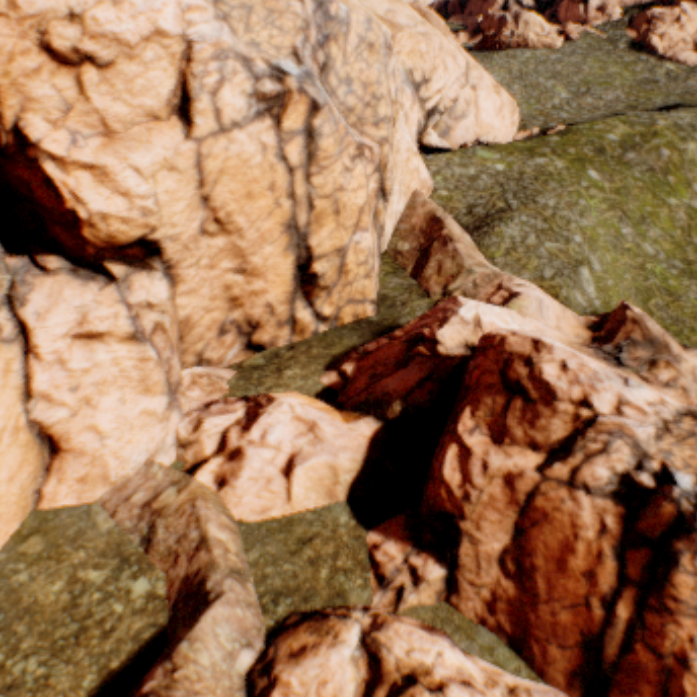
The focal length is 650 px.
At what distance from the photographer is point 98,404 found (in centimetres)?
2236

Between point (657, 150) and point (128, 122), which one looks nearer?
point (128, 122)

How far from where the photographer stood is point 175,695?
1605 centimetres

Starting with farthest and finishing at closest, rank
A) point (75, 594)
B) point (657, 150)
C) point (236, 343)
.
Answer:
1. point (657, 150)
2. point (236, 343)
3. point (75, 594)

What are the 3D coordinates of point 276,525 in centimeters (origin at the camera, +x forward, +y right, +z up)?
(2183, -207, -539)

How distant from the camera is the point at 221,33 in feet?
74.2

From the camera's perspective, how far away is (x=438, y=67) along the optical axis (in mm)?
42246

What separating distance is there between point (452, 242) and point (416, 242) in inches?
113

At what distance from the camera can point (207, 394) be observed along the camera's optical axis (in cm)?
2653

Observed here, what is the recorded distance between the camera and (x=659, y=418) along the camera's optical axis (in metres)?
20.0

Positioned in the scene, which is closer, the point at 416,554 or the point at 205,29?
the point at 416,554

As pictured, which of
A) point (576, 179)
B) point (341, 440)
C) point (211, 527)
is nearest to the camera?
point (211, 527)

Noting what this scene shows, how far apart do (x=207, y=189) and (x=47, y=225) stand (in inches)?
199

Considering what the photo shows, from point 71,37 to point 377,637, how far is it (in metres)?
19.0

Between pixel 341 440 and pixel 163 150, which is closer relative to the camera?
pixel 163 150

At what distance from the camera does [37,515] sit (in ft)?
69.9

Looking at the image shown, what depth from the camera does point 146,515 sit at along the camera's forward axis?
21.3 meters

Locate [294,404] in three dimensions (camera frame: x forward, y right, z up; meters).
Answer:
(24.77, -1.80, -1.88)

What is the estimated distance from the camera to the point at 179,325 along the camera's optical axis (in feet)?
83.4

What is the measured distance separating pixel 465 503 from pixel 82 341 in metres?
13.1

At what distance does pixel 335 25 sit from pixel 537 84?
169 ft

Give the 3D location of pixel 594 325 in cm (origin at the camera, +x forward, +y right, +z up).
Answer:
(3287, 1305, 126)

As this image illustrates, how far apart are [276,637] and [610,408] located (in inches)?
461
